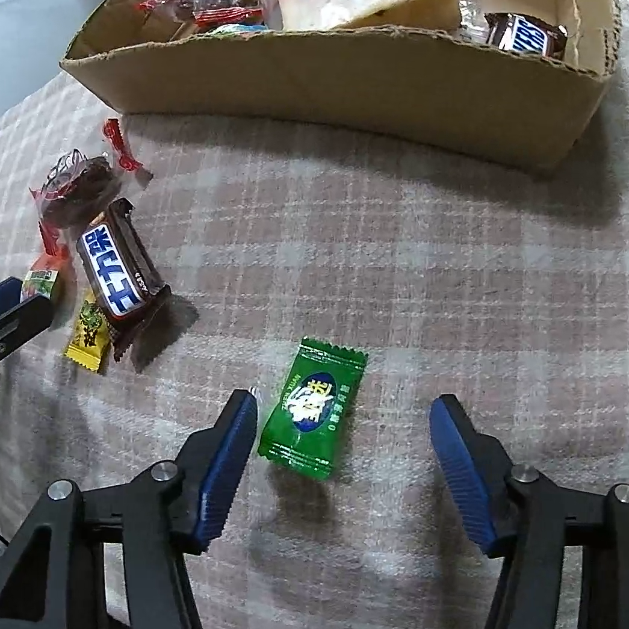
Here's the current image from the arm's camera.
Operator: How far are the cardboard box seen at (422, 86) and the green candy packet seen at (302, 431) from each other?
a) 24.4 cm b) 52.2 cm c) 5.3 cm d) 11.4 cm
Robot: d
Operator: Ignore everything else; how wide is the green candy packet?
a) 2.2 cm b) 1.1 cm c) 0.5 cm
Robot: a
